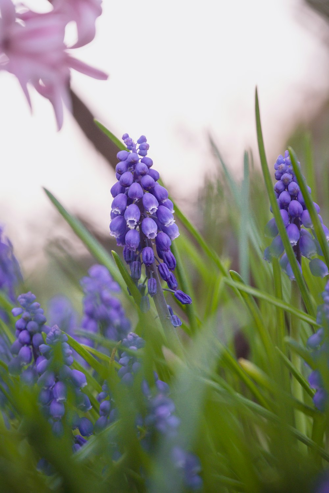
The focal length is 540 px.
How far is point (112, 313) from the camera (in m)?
0.200
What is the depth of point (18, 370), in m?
0.159
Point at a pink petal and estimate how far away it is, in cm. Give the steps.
Pixel: (86, 69)
Edges: (67, 60), (107, 78)
Span in pixels = √((107 − 67)² + (78 − 60)²) = 44 px
Physical span ≈ 1.5 cm
Distance from the camera = focal length × physical span / span in pixels = 540 × 1.5 / 44 = 18.4 cm
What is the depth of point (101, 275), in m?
0.218
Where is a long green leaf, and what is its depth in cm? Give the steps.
Pixel: (279, 217)
Edges: (257, 94), (310, 313)
Span in pixels = √((310 − 257)² + (313 − 94)²) = 225 px
Physical span ≈ 6.2 cm
Distance from the camera = focal length × physical span / span in pixels = 540 × 6.2 / 225 = 14.9 cm
